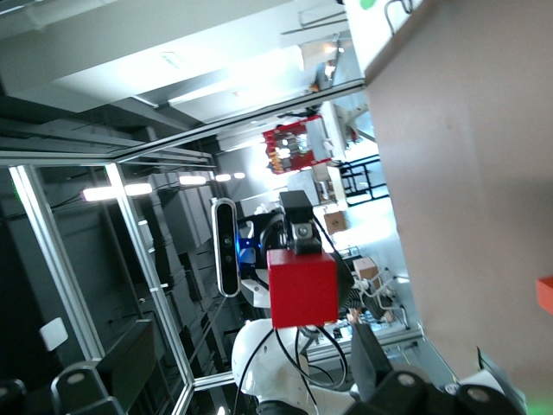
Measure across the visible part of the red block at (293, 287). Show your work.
Physical size ≈ 6.0 cm
Edges: (270, 289), (336, 284)
Apparent size = √((336 − 270)² + (289 − 284)²) = 66 px
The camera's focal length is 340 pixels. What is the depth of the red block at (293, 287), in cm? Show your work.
Depth = focal length × physical size ÷ apparent size = 340 × 6.0 ÷ 66 = 30.9 cm
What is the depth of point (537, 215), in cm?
57.1
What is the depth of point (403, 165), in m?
1.235
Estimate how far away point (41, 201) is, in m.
0.987
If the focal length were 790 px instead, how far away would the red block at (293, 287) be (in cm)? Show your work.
Depth = focal length × physical size ÷ apparent size = 790 × 6.0 ÷ 66 = 71.8 cm
